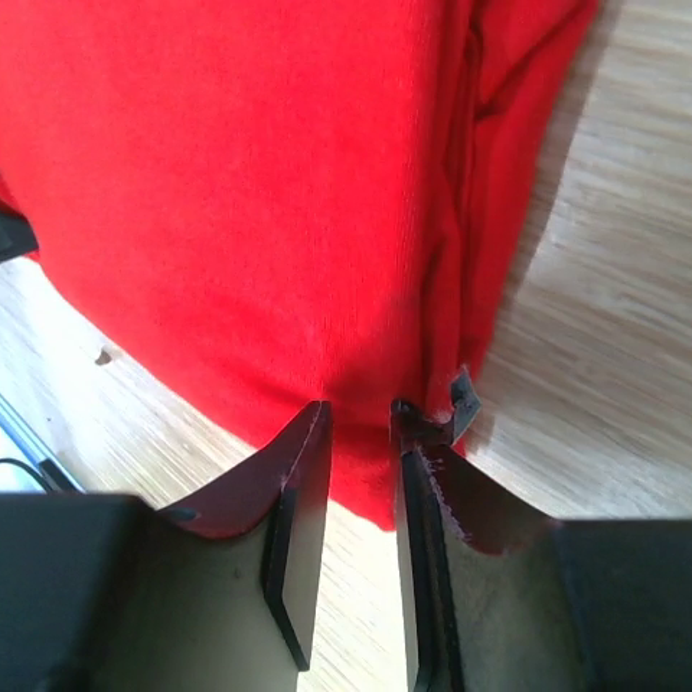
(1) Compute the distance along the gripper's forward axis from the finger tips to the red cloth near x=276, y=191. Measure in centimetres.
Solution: Roughly 3.4 cm.
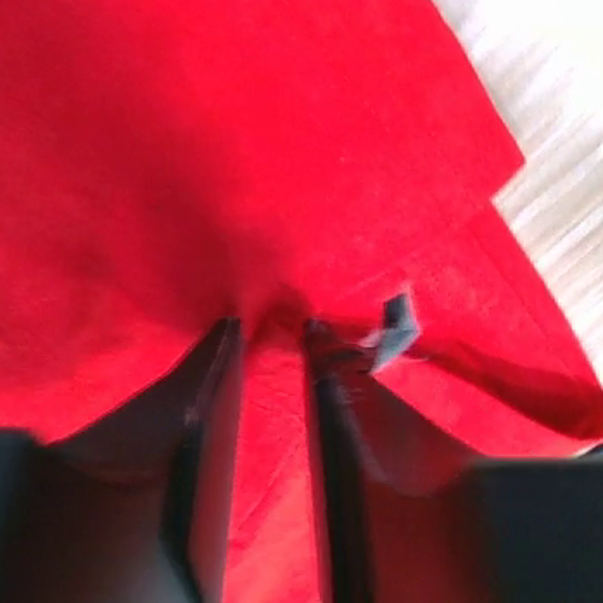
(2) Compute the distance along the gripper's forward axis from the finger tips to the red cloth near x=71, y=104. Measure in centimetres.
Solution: Roughly 1.1 cm.
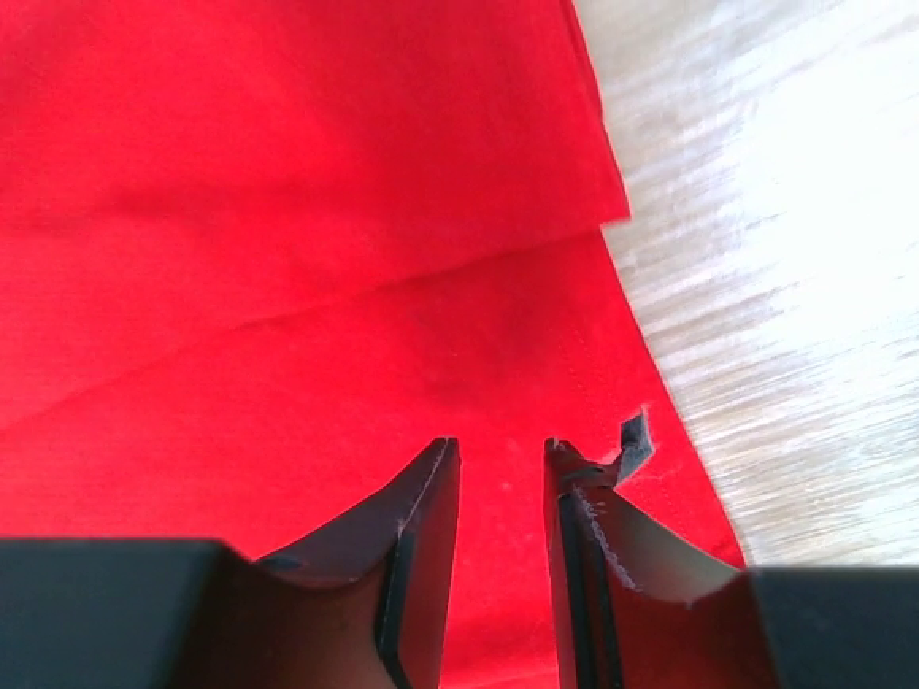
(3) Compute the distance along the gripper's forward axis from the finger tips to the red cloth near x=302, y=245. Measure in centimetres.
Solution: Roughly 4.6 cm.
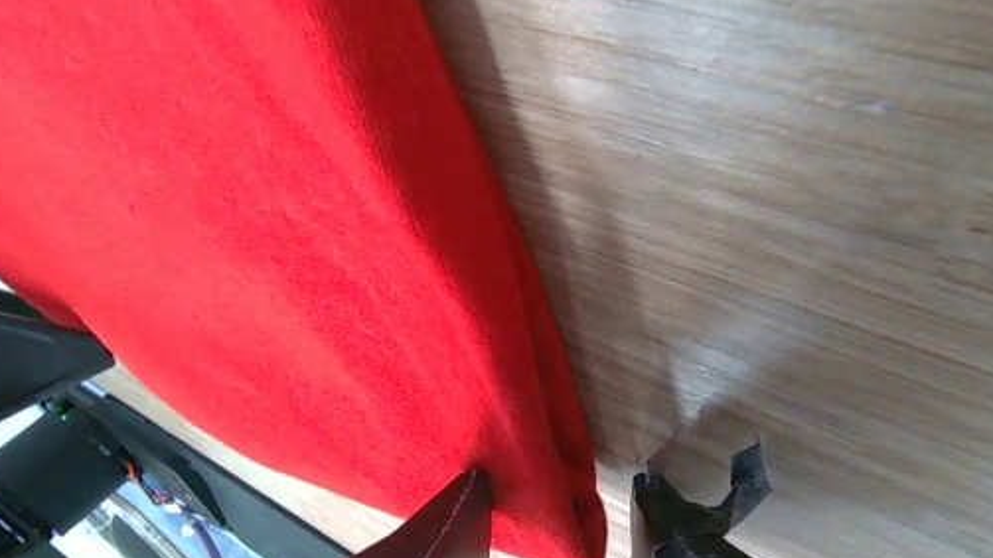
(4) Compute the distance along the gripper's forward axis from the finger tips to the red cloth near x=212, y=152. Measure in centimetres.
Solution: Roughly 3.5 cm.
